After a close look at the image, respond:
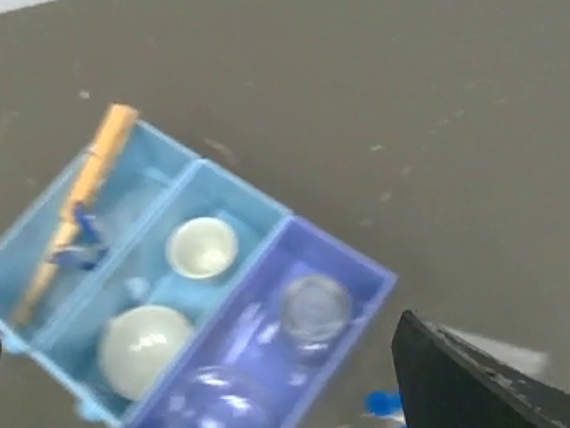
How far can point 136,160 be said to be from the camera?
0.50 m

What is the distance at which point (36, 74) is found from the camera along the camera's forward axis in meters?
0.59

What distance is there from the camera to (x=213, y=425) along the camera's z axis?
17.07 inches

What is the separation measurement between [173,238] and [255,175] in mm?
96

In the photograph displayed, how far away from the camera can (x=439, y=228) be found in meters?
0.49

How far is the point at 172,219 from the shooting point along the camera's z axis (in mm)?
450

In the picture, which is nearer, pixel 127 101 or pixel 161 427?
pixel 161 427

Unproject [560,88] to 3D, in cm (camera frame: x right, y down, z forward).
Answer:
(20.6, -9.4, 53.4)

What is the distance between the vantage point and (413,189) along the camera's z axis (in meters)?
0.51

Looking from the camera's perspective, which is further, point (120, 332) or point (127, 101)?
point (127, 101)

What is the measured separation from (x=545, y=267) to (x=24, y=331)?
0.37 meters

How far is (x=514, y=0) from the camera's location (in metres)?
0.57

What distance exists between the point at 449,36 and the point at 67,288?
36.4 cm

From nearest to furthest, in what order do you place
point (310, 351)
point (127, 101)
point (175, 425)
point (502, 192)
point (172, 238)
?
1. point (175, 425)
2. point (310, 351)
3. point (172, 238)
4. point (502, 192)
5. point (127, 101)

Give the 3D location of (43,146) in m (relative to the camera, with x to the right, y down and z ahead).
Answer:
(-0.204, -0.057, 0.551)

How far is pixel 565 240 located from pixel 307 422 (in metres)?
0.22

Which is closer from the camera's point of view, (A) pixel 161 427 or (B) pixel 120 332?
(A) pixel 161 427

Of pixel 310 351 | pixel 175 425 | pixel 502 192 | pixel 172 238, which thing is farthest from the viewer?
pixel 502 192

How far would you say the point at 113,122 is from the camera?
17.75 inches

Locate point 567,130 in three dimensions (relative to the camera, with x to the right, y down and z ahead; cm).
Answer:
(20.5, -6.0, 51.7)

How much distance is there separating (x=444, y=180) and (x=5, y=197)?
1.134 ft

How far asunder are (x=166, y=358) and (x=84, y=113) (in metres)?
0.24

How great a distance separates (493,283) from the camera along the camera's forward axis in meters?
0.47
